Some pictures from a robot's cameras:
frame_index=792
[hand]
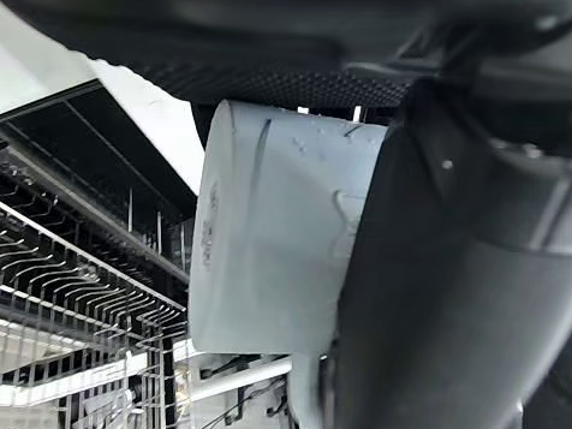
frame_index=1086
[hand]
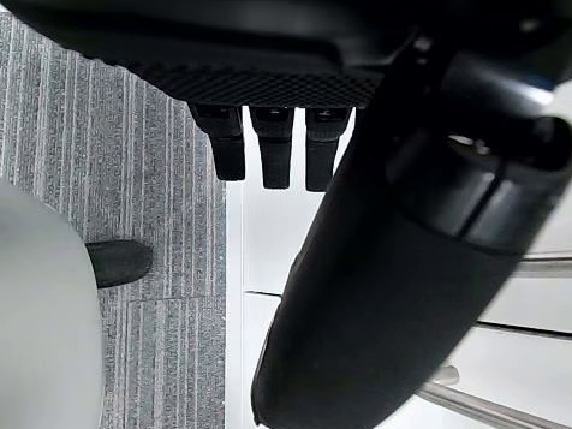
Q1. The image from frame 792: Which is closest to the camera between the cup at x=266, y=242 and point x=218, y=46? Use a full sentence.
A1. In the comparison between the cup at x=266, y=242 and point x=218, y=46, the closer to the camera is point x=218, y=46.

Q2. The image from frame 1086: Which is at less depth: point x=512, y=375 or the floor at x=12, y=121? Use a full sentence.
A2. Depth-wise, of point x=512, y=375 and the floor at x=12, y=121, the nearer is point x=512, y=375.

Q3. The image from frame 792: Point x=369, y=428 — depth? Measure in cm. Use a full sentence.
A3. Measured from the camera, point x=369, y=428 is 6 cm away.

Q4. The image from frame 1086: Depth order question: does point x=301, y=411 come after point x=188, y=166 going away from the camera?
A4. no

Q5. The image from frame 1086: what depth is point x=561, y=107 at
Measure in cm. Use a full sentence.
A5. The distance between the lens and point x=561, y=107 is 14 cm.

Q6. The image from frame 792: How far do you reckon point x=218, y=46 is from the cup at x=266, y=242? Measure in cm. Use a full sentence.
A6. Measured point to point, point x=218, y=46 and the cup at x=266, y=242 are 4 cm apart.

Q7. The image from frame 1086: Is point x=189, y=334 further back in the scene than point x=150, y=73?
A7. yes

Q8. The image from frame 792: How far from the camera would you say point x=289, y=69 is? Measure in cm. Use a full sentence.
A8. Point x=289, y=69 lies at roughly 6 cm from the camera.

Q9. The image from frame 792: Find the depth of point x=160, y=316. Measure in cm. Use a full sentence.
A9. The camera depth at point x=160, y=316 is 66 cm.

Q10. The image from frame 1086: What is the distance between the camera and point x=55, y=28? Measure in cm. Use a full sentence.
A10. The depth of point x=55, y=28 is 5 cm.

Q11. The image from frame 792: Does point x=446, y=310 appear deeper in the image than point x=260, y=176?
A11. no

